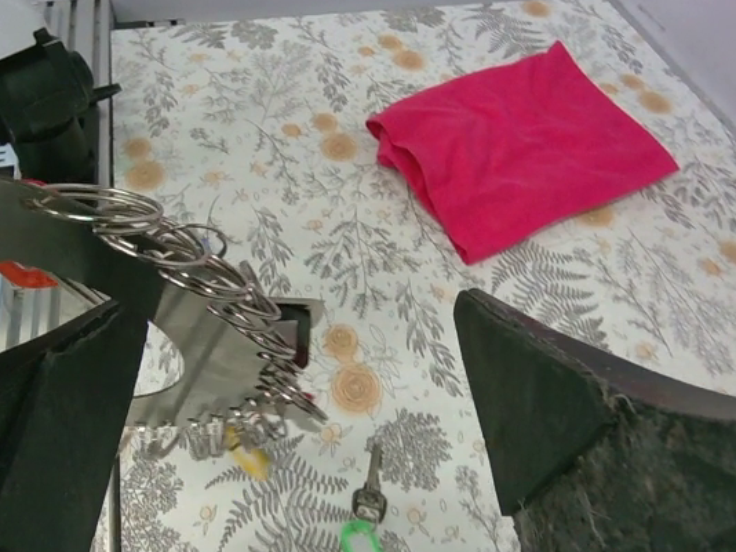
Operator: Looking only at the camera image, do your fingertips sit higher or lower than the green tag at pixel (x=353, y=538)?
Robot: higher
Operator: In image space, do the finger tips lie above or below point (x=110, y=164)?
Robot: below
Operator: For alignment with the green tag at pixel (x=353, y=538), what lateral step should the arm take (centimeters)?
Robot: 3.3 right
